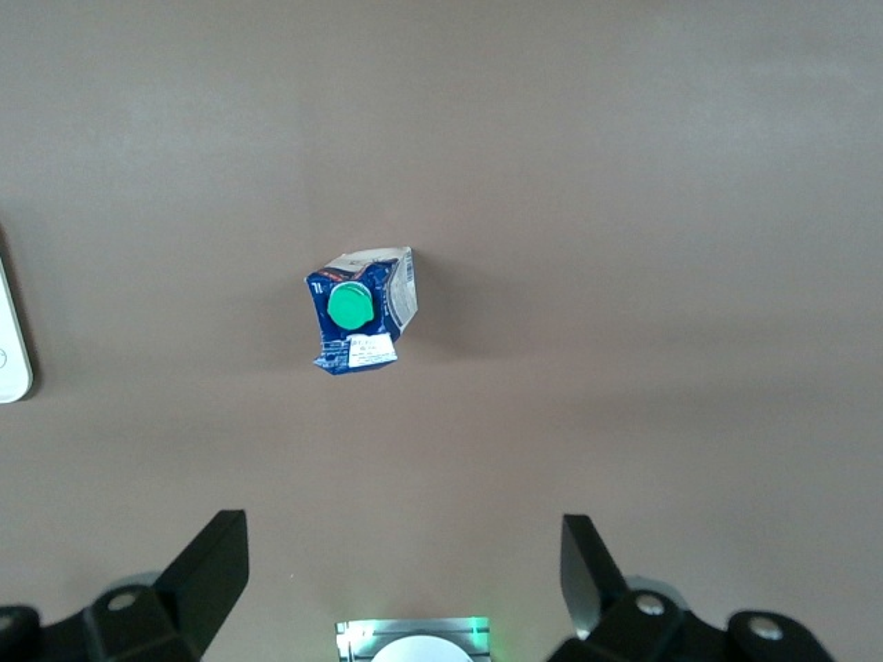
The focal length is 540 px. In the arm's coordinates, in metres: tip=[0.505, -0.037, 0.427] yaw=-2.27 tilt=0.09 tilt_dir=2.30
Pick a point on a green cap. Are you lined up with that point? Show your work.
Green cap: pixel (351, 309)
Spot straight below the gripper: (436, 306)
Offset right in the picture: about -0.057 m
Offset up in the picture: about 0.030 m
Picture right, in the arm's axes = (cos(yaw), sin(yaw)) = (cos(-2.27), sin(-2.27)) = (-0.644, -0.765)
Picture up, in the arm's axes = (-sin(yaw), cos(yaw)) = (0.765, -0.644)
Move = offset right * picture right + offset up * picture up = -0.057 * (-0.644, -0.765) + 0.030 * (0.765, -0.644) = (0.060, 0.024) m
Goal = tip + move = (0.505, -0.037) + (0.060, 0.024) = (0.565, -0.013) m
Length of the move = sqrt(0.060^2 + 0.024^2) = 0.065 m
Lined up (within 0.02 m)? 0.065 >= 0.02, so no
